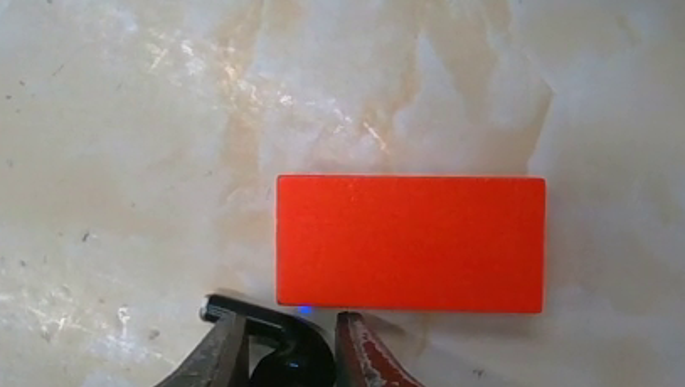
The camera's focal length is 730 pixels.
point (192,41) depth from viewpoint: 6.1 inches
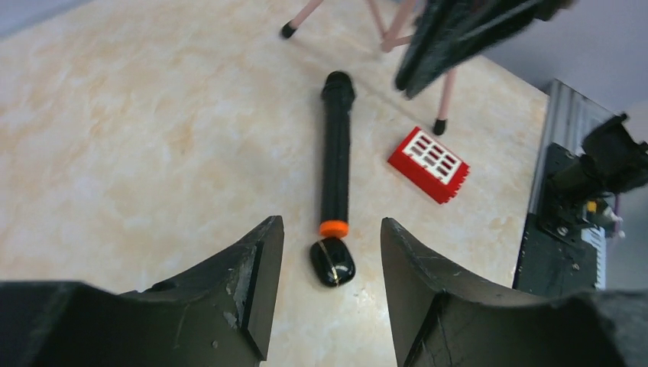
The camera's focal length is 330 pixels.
point (396,176) depth from viewpoint: 18.3 inches
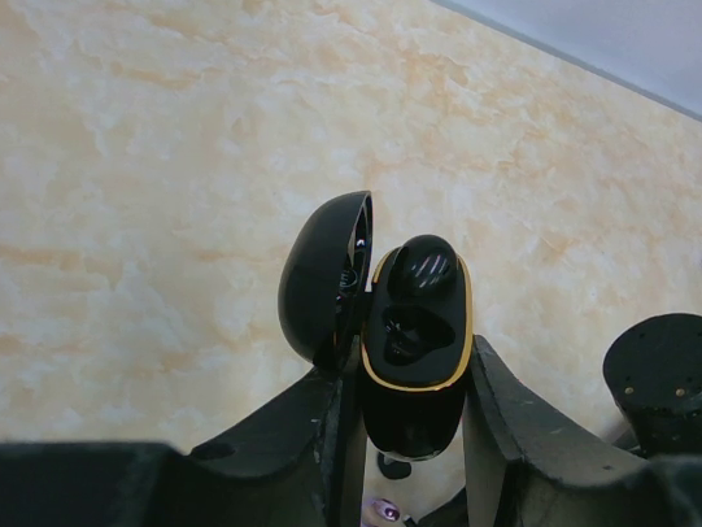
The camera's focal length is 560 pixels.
point (594,47) depth from viewpoint: 26.4 inches
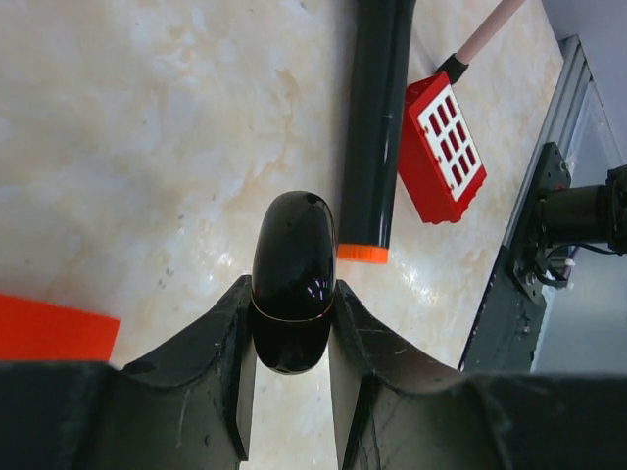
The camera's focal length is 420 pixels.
point (616,249) depth from viewpoint: 16.8 inches
